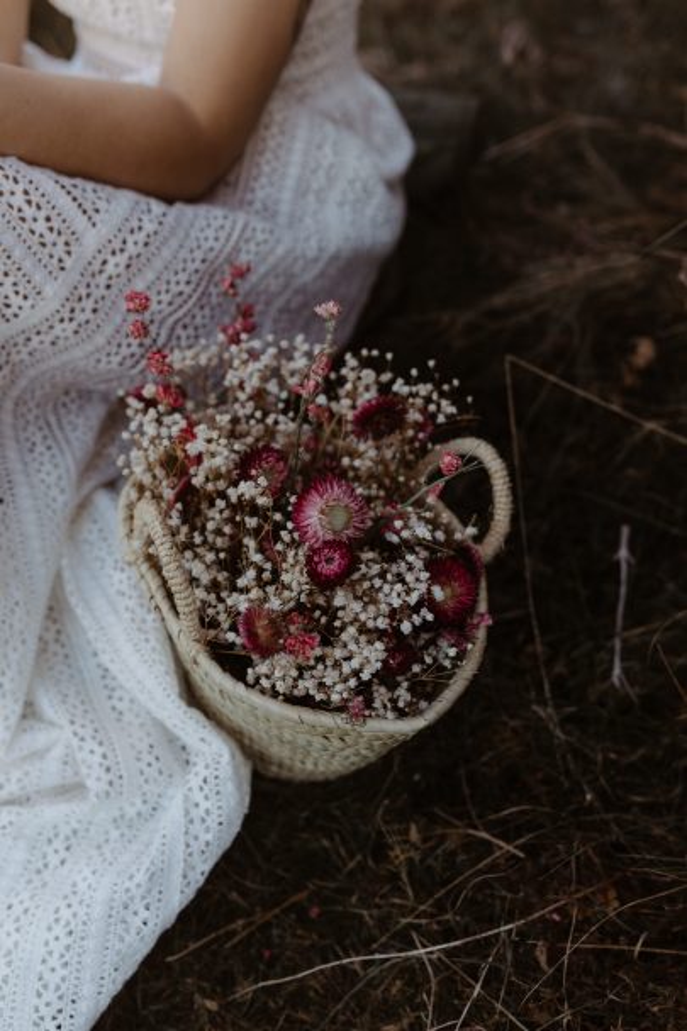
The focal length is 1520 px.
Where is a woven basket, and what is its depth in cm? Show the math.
Location: (260, 713)
Opposite edges: (178, 655), (484, 641)
Apparent size = √((484 − 178)² + (655 − 641)²) = 306 px
Physical size ≈ 20.4 cm
Depth = focal length × physical size ÷ apparent size = 1520 × 20.4 ÷ 306 = 101.3 cm
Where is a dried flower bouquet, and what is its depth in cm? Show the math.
Location: (312, 524)
Opposite edges: (145, 295), (414, 728)
Apparent size = √((414 − 145)² + (728 − 295)²) = 510 px
Physical size ≈ 33.7 cm
Depth = focal length × physical size ÷ apparent size = 1520 × 33.7 ÷ 510 = 100.4 cm
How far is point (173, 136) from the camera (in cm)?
109.1
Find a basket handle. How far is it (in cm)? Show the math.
Location: (168, 565)
Opposite edges: (139, 499), (202, 643)
Apparent size = √((202 − 139)² + (643 − 499)²) = 157 px
Physical size ≈ 10.0 cm
Depth = focal length × physical size ÷ apparent size = 1520 × 10.0 ÷ 157 = 96.8 cm
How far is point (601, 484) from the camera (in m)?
1.35
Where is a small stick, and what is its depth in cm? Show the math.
Location: (619, 614)
Opposite edges: (619, 689), (625, 524)
Apparent size = √((625 − 619)² + (689 − 524)²) = 165 px
Physical size ≈ 13.2 cm
Depth = focal length × physical size ÷ apparent size = 1520 × 13.2 ÷ 165 = 121.6 cm
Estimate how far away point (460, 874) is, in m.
1.14
